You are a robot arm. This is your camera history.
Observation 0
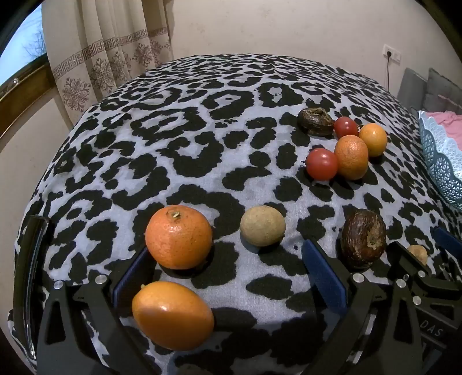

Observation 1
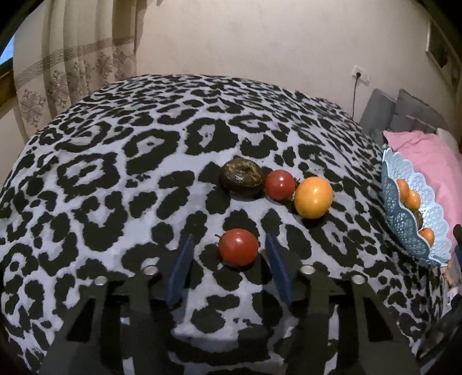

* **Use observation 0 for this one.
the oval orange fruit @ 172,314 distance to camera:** 6.0 cm
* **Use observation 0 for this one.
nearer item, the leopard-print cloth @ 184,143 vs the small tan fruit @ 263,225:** The small tan fruit
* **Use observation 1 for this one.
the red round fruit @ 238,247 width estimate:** 2.8 cm
